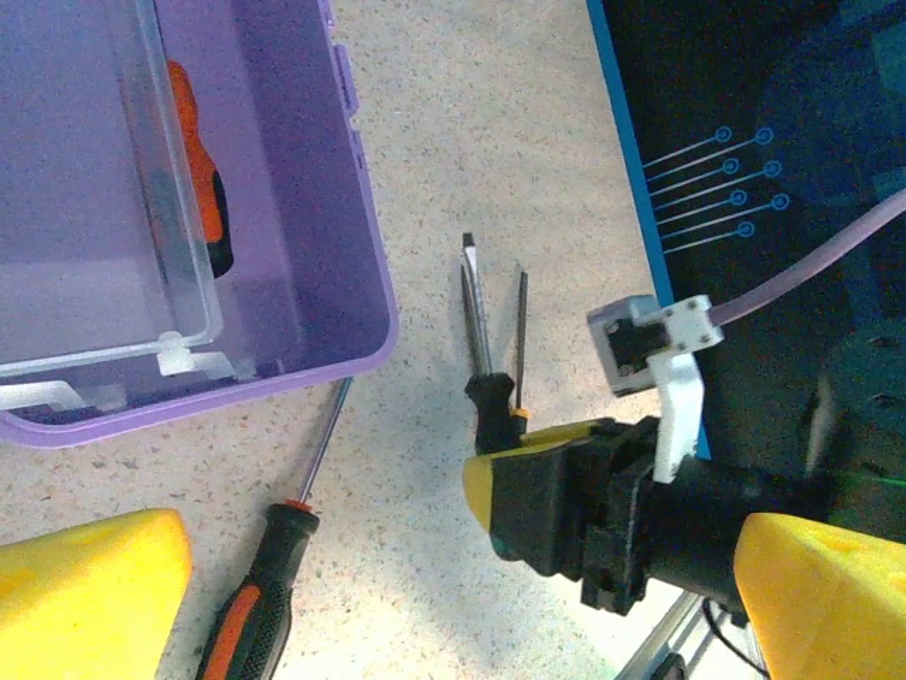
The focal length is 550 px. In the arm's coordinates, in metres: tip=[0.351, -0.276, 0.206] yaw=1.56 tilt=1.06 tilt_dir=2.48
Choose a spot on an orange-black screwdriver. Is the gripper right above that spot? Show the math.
Orange-black screwdriver: at (247, 641)
Spot straight below the gripper: (118, 517)
Gap right in the image ≈ 0.049 m
Gap up in the image ≈ -0.048 m
Image right, in the arm's axes = (cos(yaw), sin(yaw)) = (cos(1.56), sin(1.56)) = (0.011, 1.000)
Image up, in the arm's axes = (-sin(yaw), cos(yaw)) = (-1.000, 0.011)
Move = gap right × image right + gap up × image up = 0.049 × (0.011, 1.000) + (-0.048) × (-1.000, 0.011) = (0.049, 0.048) m
Target = tip + move = (0.351, -0.276) + (0.049, 0.048) = (0.400, -0.228) m
Length of the move = √(0.049² + 0.048²) = 0.069 m
Lined up (within 0.02 m)? 0.069 ≥ 0.02, so no
